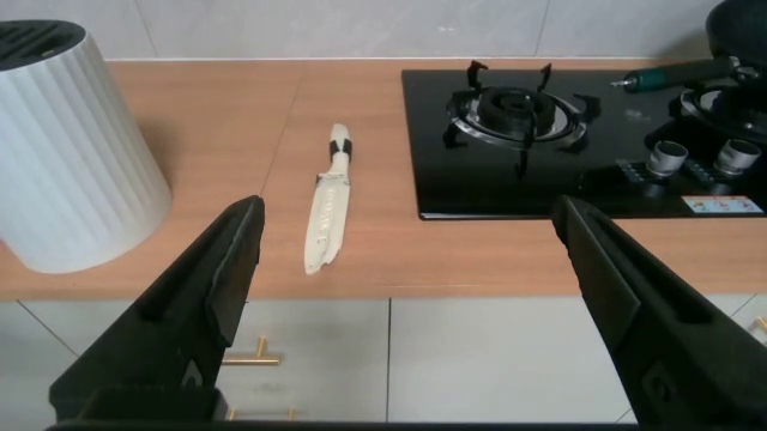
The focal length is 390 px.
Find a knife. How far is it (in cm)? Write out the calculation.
Pixel: (327, 216)
Opposite edges: (314, 197), (347, 203)
Span in pixels = sqrt((347 - 314)^2 + (203 - 197)^2) = 34 px
Actual span: about 3.7 cm
Depth = focal length * actual span / span in pixels = 390 * 3.7 / 34 = 42.4 cm
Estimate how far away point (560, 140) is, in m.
0.533
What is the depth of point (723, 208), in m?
0.455
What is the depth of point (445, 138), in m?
0.531
